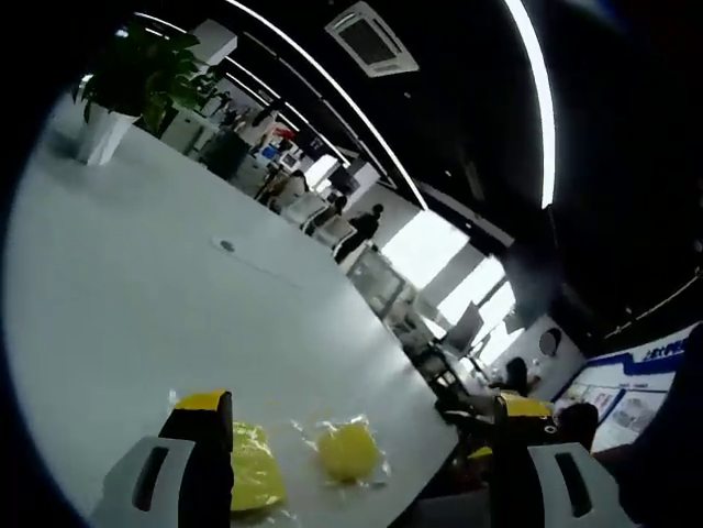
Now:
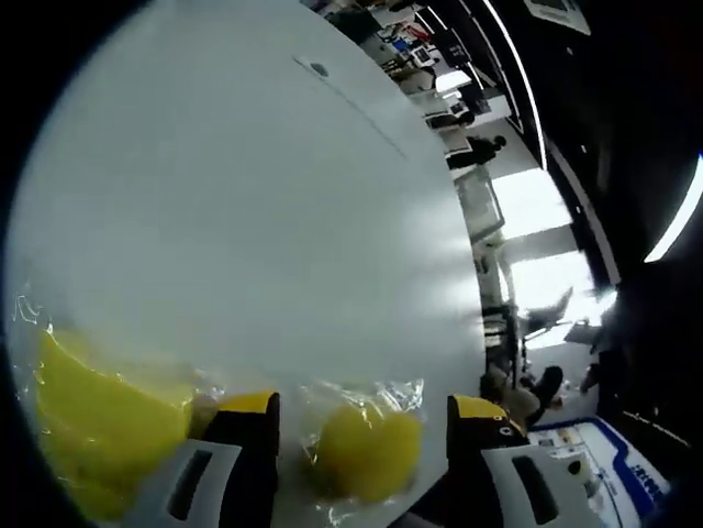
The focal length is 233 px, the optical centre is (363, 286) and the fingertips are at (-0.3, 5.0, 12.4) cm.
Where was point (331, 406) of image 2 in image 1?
[317, 431]
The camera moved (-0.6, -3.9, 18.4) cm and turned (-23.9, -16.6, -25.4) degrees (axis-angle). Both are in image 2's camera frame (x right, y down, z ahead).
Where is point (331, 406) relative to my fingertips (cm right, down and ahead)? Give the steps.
Same point in image 1: (317, 431)
Lens distortion: too large to triangulate
Depth by eye ≈ 14.9 cm
Right of the camera ≈ -2.3 cm
Down from the camera ≈ 8.5 cm
From the fingertips = (right, down, depth) − fingertips = (-2.3, 8.5, 14.9) − (-0.3, 5.0, 12.4) = (-2.0, 3.5, 2.5) cm
If I closed now, would that point be between the fingertips? no
